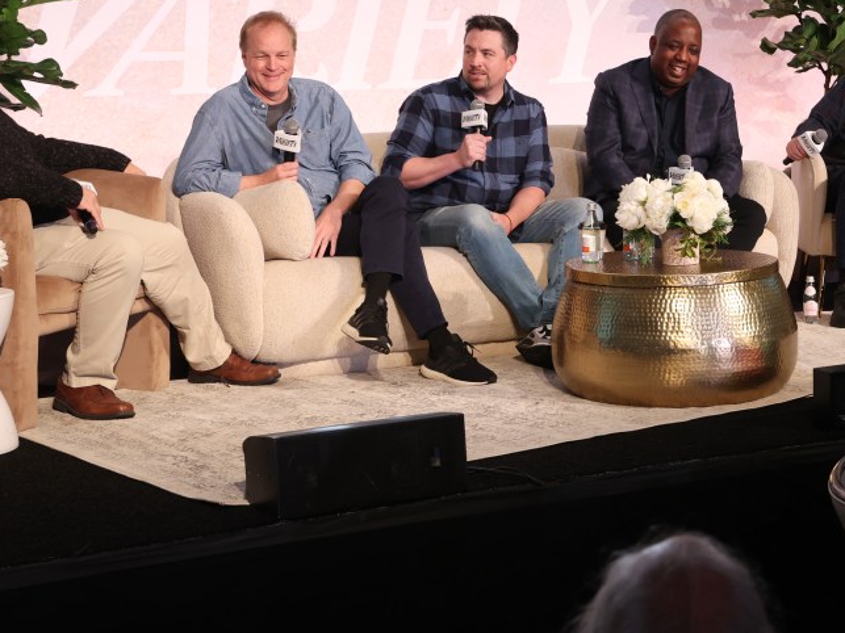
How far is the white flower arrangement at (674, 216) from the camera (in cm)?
390.4
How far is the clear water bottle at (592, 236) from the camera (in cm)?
413.3
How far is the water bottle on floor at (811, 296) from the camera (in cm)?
521.1
